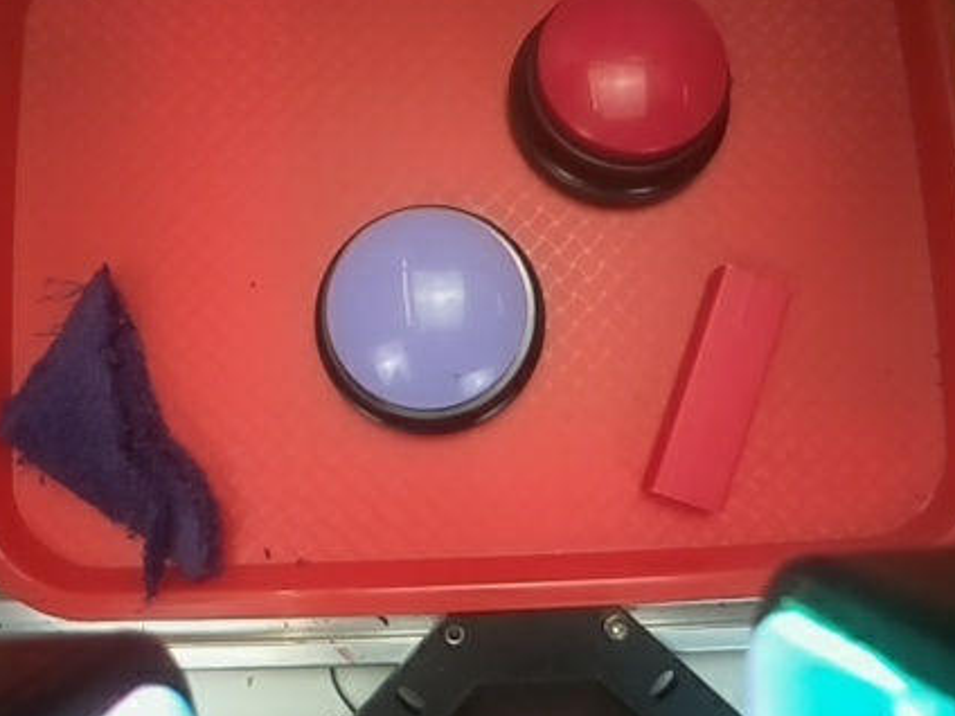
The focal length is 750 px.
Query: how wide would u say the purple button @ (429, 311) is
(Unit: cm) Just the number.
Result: 8
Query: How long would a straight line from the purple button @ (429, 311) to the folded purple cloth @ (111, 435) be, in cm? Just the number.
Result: 12
